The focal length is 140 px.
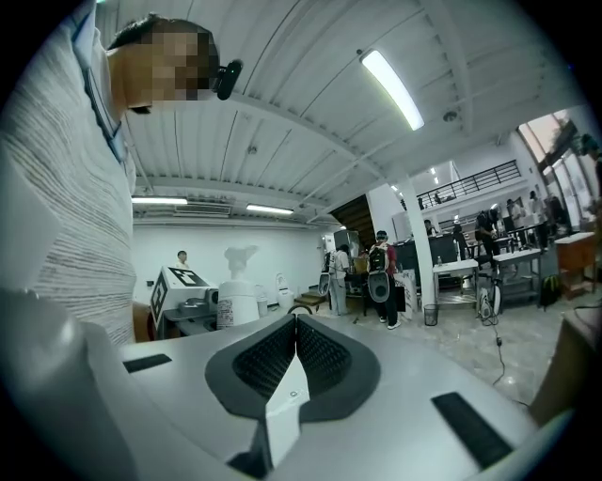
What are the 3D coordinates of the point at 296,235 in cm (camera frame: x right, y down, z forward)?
(-2.1, -32.4, 504.0)

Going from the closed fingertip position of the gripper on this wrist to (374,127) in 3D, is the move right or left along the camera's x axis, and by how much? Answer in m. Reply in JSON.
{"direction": "right", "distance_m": 1.121}

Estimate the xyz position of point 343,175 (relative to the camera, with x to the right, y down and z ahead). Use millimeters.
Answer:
(984, -1471, 2755)

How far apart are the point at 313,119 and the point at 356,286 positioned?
3.219m

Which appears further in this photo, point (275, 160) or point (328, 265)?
point (328, 265)

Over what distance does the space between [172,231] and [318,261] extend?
4.779m

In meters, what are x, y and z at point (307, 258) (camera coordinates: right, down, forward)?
(0.352, 0.521, 5.084)

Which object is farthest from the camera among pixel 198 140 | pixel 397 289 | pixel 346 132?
pixel 397 289

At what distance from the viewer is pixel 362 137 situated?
1765 millimetres

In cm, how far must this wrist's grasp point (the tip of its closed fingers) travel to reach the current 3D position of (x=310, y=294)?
462.5

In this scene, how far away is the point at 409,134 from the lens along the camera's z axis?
1588 millimetres

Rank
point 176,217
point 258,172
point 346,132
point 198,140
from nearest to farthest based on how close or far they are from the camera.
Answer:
point 198,140
point 346,132
point 258,172
point 176,217

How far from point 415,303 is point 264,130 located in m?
3.554

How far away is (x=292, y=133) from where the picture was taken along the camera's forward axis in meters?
1.659

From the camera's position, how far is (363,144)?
189.9cm

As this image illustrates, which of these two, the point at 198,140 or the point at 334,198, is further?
the point at 334,198

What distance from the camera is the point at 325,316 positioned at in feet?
9.447

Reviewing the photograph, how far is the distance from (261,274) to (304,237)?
6.848 ft

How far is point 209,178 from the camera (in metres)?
2.255

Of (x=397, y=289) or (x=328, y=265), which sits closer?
(x=397, y=289)

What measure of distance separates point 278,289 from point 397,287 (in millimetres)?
3167

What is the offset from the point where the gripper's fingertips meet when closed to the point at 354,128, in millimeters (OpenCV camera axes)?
(808, -1695, 1487)

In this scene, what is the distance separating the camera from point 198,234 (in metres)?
3.324

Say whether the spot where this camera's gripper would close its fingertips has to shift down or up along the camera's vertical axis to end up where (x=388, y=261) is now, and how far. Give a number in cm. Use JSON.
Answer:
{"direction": "down", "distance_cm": 22.3}

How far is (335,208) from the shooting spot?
3808 millimetres

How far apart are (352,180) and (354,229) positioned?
5.342 feet

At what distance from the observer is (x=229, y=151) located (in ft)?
5.835
